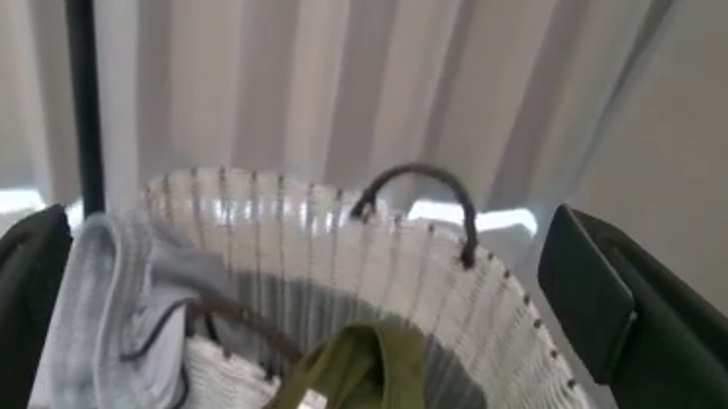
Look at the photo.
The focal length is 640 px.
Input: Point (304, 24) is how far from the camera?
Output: 129cm
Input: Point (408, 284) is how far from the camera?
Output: 76cm
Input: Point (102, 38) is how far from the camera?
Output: 118cm
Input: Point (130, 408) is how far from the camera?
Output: 47cm
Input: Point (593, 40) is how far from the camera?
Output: 147cm
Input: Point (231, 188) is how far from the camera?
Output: 78cm
